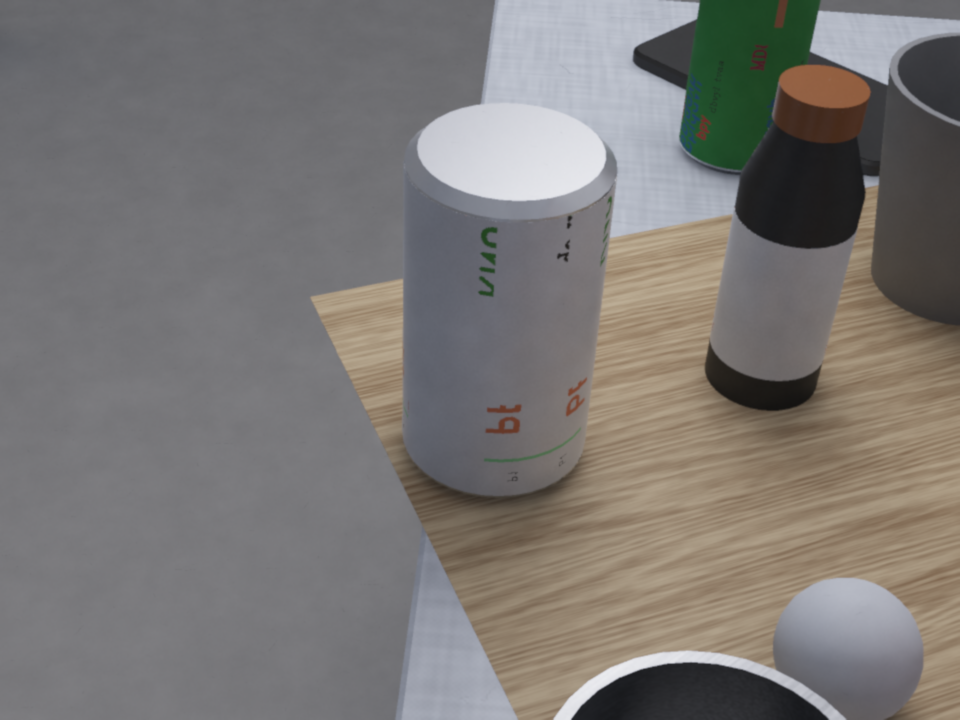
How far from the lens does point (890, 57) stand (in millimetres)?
750

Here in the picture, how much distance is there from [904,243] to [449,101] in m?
1.595

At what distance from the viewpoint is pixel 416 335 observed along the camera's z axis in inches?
17.41

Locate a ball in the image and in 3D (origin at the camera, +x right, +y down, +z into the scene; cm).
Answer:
(851, 647), at (10.4, 8.0, 38.0)

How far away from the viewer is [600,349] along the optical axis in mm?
540

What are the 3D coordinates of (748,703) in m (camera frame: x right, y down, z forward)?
(0.061, 0.079, 0.312)

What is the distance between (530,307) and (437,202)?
0.144 ft

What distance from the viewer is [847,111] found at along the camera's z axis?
1.453 ft

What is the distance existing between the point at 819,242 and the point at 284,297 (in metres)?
1.274

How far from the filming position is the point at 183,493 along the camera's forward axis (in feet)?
4.658

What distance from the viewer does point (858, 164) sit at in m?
0.463

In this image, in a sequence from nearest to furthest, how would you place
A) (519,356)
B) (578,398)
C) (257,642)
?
(519,356), (578,398), (257,642)

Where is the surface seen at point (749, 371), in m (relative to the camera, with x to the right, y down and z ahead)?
(0.100, 0.004, 0.506)

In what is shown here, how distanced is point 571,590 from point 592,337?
0.083 m

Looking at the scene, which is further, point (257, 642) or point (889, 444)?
point (257, 642)

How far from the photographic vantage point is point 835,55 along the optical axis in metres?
0.749

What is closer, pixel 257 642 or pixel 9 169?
pixel 257 642

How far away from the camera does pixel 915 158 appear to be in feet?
1.715
